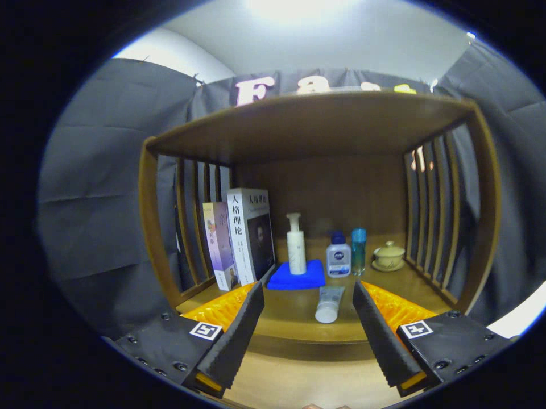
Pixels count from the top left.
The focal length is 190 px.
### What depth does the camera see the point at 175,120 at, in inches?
Estimated at 37.1 inches.

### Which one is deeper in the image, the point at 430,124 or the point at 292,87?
The point at 292,87 is deeper.

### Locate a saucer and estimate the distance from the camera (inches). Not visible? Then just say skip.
389,255, 14.7 inches

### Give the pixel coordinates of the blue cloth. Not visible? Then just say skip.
296,280

